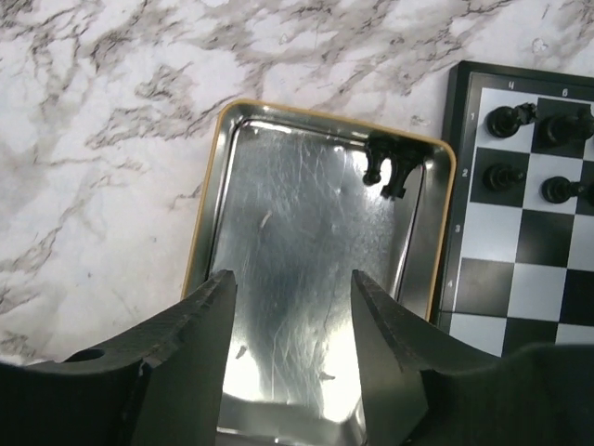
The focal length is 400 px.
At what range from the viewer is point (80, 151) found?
238mm

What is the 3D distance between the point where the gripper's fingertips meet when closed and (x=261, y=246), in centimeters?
9.4

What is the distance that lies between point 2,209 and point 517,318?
0.308 metres

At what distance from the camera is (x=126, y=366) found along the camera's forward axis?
0.208 ft

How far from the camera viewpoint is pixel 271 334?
0.244 meters

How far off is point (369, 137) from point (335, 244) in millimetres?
66

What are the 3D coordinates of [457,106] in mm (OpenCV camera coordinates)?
(91, -66, 223)

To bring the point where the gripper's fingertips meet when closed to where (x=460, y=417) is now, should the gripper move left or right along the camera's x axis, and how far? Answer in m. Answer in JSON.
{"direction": "right", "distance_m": 0.023}

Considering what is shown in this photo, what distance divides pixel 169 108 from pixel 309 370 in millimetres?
177

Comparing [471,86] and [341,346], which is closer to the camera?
[471,86]

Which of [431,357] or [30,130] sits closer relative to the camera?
[431,357]

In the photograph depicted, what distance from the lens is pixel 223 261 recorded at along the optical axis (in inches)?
9.51

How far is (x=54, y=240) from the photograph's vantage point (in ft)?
0.789

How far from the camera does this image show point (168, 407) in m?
0.078

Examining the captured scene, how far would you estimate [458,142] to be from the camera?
8.78 inches

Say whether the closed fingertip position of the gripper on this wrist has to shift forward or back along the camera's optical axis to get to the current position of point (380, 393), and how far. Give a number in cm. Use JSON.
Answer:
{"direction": "back", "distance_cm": 5.9}

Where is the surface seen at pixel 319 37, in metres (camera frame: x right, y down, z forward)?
(0.014, -0.108, 0.235)

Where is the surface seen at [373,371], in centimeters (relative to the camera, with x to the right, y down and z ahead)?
(1.9, 3.6, 9.7)

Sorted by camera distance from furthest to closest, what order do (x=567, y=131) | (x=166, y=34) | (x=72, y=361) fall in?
1. (x=166, y=34)
2. (x=567, y=131)
3. (x=72, y=361)

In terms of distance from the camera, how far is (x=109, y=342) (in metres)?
0.085

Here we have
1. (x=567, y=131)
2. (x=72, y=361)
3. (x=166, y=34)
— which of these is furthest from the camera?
(x=166, y=34)

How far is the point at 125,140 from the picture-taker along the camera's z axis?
238mm

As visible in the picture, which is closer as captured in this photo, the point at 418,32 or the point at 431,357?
the point at 431,357

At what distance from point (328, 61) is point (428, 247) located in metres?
0.122

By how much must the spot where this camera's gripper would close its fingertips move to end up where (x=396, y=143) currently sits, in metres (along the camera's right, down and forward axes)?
(0.055, -0.063, 0.066)

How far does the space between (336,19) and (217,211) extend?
0.132m

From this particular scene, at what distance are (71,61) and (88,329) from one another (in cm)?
15.7
